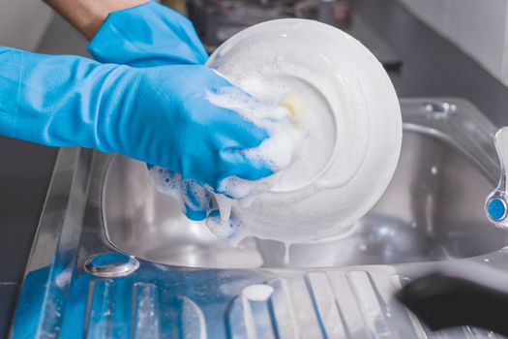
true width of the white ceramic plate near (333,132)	19.9 cm
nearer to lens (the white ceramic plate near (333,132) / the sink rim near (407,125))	the white ceramic plate
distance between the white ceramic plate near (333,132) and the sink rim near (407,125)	39.8 cm
